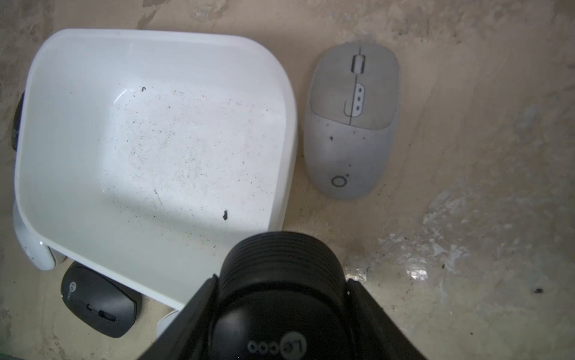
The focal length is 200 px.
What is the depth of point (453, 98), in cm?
15.0
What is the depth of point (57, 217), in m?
0.192
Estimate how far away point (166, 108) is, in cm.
21.9
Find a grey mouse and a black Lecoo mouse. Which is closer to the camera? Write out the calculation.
Grey mouse: pixel (351, 124), depth ~ 13.1 cm
Black Lecoo mouse: pixel (279, 296), depth ~ 7.1 cm
Compare the depths: 7.1 < 13.1
Closer: black Lecoo mouse
